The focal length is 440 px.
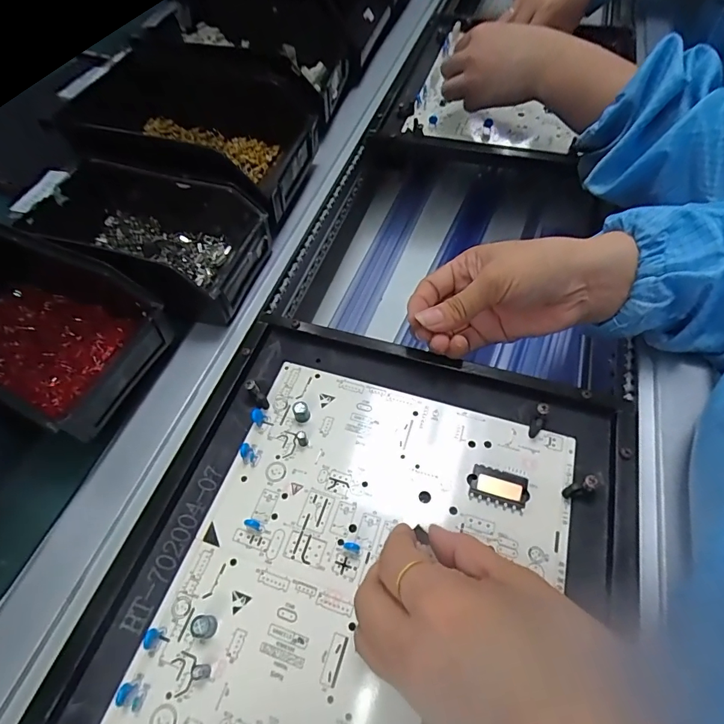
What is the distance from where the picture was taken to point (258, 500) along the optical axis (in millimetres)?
272

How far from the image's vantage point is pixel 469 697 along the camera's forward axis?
14.9 centimetres

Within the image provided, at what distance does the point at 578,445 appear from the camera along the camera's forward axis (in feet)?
0.927

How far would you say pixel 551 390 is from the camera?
30.2 centimetres

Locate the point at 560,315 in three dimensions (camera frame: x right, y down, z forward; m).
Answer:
(0.129, -0.030, 0.285)

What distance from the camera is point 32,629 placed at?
22.9cm

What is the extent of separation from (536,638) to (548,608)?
0.017 meters

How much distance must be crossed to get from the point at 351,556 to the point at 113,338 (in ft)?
0.750

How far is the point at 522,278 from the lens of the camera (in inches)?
10.68

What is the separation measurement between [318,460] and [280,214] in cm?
22.6

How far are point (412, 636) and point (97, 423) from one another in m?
0.229

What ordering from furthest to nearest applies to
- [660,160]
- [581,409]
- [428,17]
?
[428,17], [660,160], [581,409]

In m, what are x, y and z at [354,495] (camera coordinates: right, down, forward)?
(-0.005, 0.083, 0.270)

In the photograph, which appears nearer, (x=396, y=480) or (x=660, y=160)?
(x=396, y=480)

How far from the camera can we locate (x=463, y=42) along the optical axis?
43.7cm

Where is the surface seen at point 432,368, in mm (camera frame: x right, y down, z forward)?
(50, 5, 312)

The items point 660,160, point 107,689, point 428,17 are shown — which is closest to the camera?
point 107,689

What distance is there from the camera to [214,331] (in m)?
0.340

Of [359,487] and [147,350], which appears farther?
[147,350]

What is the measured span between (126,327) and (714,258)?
388 millimetres

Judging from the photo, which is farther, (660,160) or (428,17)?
(428,17)

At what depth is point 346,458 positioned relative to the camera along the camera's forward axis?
0.283 m

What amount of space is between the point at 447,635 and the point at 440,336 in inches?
7.21
